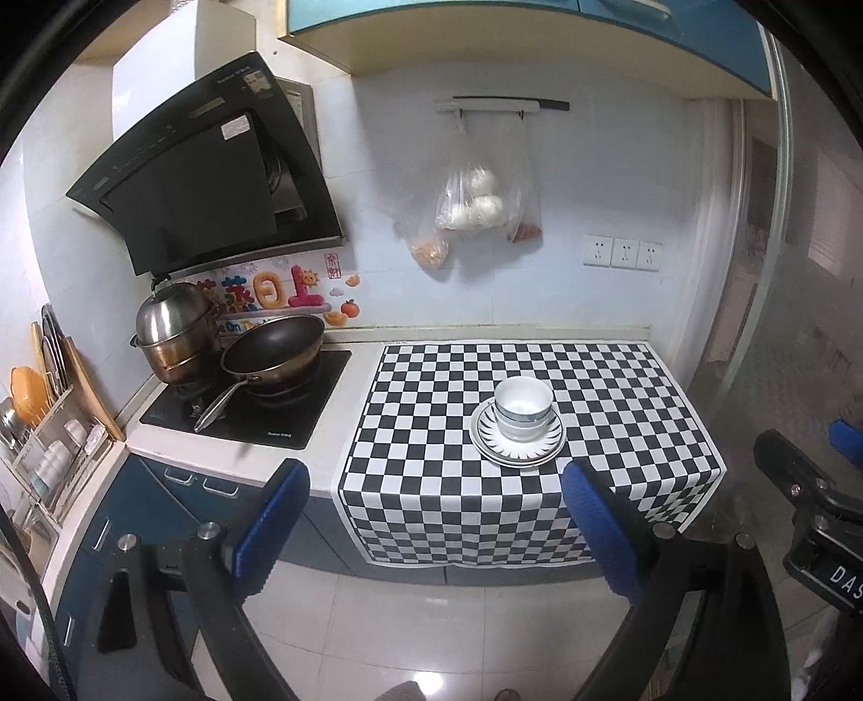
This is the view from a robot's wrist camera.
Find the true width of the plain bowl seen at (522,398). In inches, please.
4.8
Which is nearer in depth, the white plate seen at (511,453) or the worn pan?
white plate
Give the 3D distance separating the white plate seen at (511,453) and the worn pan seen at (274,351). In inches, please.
30.3
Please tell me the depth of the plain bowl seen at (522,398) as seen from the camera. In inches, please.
26.2
